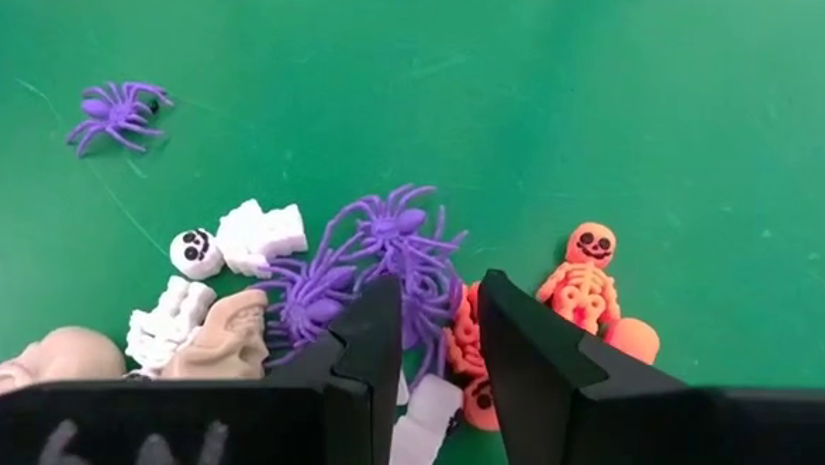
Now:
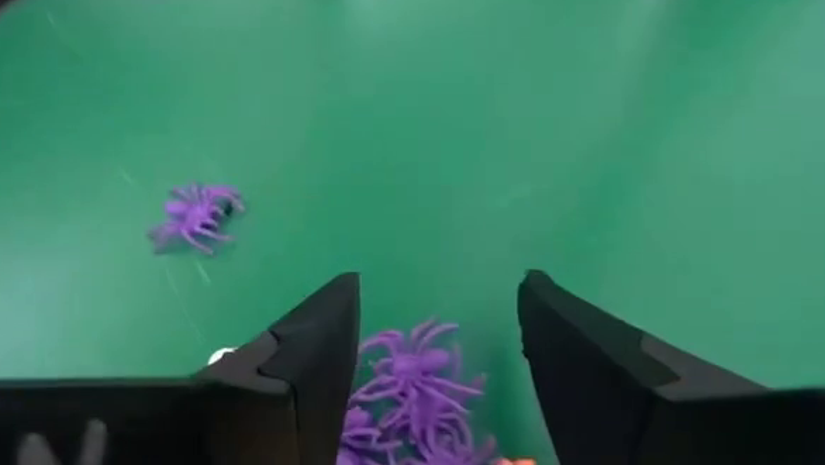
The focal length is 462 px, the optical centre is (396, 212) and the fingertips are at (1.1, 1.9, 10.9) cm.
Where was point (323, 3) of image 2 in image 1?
out of view
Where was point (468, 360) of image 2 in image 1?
[442, 218]
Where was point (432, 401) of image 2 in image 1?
[410, 257]
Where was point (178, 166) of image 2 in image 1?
[88, 68]
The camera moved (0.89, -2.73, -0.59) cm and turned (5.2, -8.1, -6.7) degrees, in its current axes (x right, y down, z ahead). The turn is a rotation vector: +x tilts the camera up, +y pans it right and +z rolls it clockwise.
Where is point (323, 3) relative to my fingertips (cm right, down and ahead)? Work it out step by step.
In image 1: out of view, so can't triangulate
Depth ~ 21.7 cm
Right of the camera = (x - centre x) * depth / focal length = (323 - 396) * 21.7 / 462 = -3.4 cm
Down from the camera = (y - centre y) * depth / focal length = (3 - 212) * 21.7 / 462 = -9.8 cm
Offset = (right, down, depth) - fingertips = (-3.4, -9.8, 21.7) - (1.1, 1.9, 10.9) = (-4.5, -11.7, 10.8) cm
Between the fingers? no
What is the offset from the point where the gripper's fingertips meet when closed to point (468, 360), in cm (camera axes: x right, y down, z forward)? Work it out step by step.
In image 1: (442, 218)
Lens distortion: small
Corrected for the turn = (442, 218) rotated by (-5.2, 8.1, 6.7) degrees = (506, 270)
Shift in y = 270 - 360 = -90 px
Pixels from centre = 270 - 212 = 58 px
Depth = (focal length * move down - pixels from centre * move ahead) / shift = (462 * (-2.73) - 58 * (-0.59)) / (-90) = (-1261.26 - (-34.22)) / (-90) = -1227.04 / (-90) = 13.6 cm
Right of the camera = (x - centre x) * depth / focal length = (468 - 396) * 13.6 / 462 = 2.1 cm
Down from the camera = (y - centre y) * depth / focal length = (360 - 212) * 13.6 / 462 = 4.4 cm
Offset = (right, down, depth) - fingertips = (2.1, 4.4, 13.6) - (1.1, 1.9, 10.9) = (1.0, 2.5, 2.7) cm
Between the fingers? no
